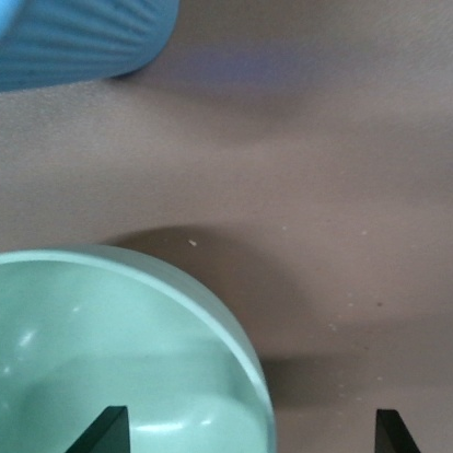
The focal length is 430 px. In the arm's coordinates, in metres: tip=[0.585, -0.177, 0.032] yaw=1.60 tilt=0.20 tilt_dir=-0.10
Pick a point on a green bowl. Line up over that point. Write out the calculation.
Green bowl: at (48, 336)
Going straight down, the gripper lands at: (256, 418)
Error right in the picture: about -0.092 m
Error up in the picture: about 0.023 m
Picture right, in the arm's axes = (cos(yaw), sin(yaw)) = (cos(1.60), sin(1.60)) = (-0.029, 1.000)
Picture up, in the arm's axes = (-sin(yaw), cos(yaw)) = (-1.000, -0.029)
Move = error right * picture right + error up * picture up = -0.092 * (-0.029, 1.000) + 0.023 * (-1.000, -0.029) = (-0.020, -0.093) m
New position = tip + move = (0.585, -0.177) + (-0.020, -0.093) = (0.565, -0.270) m
Length of the move = sqrt((-0.020)^2 + (-0.093)^2) = 0.095 m
Lined up before the move (within 0.02 m)? 0.095 >= 0.02, so no
